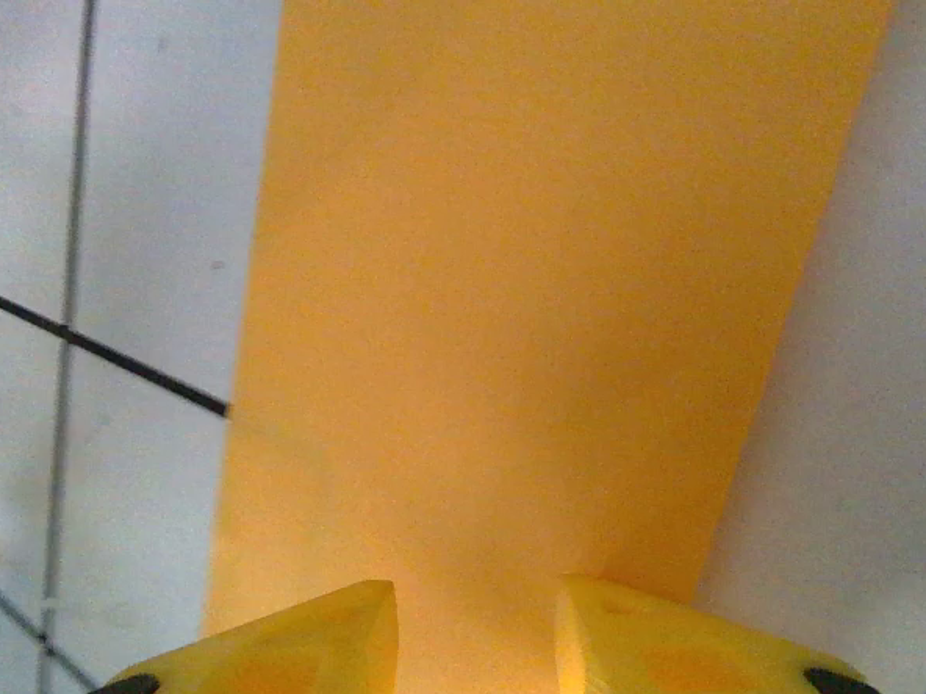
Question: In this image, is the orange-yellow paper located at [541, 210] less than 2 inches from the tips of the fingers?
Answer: No.

